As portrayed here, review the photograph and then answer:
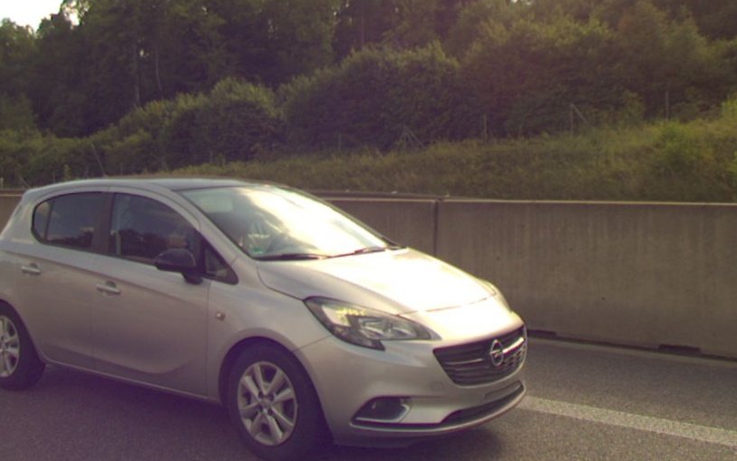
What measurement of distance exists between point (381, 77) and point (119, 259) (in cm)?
3917

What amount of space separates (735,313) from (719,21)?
5204cm

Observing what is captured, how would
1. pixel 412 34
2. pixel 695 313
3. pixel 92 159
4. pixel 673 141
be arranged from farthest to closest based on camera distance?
pixel 412 34, pixel 92 159, pixel 673 141, pixel 695 313

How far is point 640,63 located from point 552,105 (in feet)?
13.7

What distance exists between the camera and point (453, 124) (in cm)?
4307

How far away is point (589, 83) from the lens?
39.4 metres

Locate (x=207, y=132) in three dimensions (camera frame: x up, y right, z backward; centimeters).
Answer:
(537, -919, -5036)

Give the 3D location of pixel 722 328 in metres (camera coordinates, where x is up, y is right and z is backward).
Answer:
(-0.72, 2.71, -7.41)

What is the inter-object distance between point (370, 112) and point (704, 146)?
1853 centimetres

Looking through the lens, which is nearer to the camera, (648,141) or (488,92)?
(648,141)

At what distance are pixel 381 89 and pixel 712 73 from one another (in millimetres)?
14488

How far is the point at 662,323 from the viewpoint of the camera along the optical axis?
7659 millimetres

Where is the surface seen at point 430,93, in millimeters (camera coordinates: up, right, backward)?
(6250, 2831, -42460)

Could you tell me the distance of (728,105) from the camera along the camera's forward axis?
32.2 m

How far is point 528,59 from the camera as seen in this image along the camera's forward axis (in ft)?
135

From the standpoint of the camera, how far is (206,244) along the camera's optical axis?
500 centimetres

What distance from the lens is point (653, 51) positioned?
4001cm

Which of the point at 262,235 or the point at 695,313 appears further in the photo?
the point at 695,313

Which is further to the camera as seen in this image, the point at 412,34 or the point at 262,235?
the point at 412,34

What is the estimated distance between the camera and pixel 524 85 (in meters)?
42.0

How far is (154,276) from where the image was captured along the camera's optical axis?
5.12 meters

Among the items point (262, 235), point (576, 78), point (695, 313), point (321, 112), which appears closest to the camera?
point (262, 235)

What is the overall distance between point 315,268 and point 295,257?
0.24m
